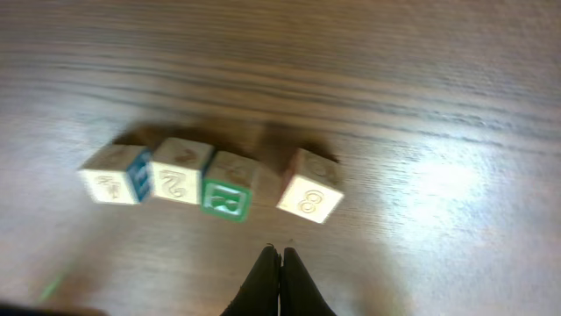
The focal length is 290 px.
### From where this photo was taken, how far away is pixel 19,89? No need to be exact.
about 19cm

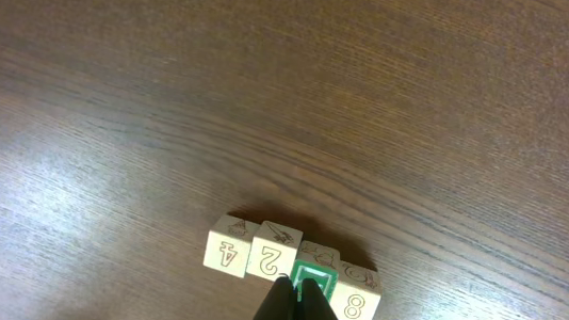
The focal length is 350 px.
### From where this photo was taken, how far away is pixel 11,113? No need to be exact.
about 28cm

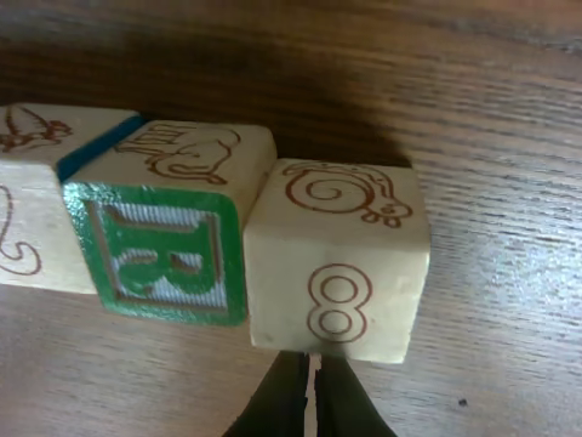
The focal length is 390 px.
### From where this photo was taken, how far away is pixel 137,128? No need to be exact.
about 9cm

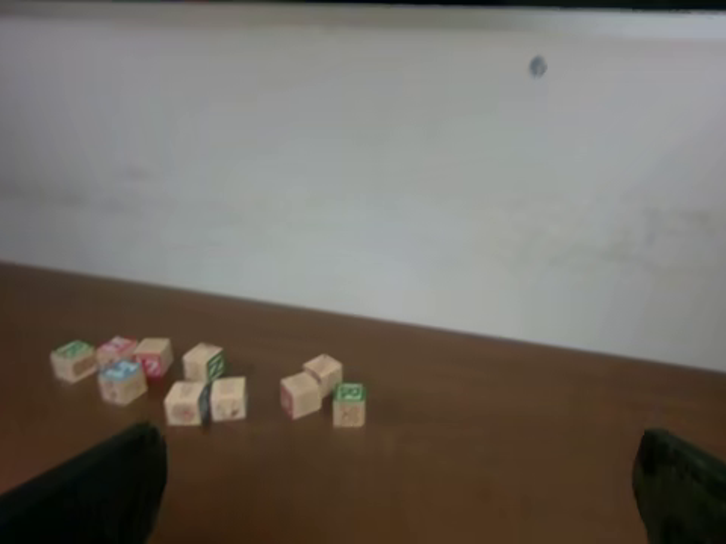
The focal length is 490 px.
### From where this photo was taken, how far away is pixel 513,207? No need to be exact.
about 58cm

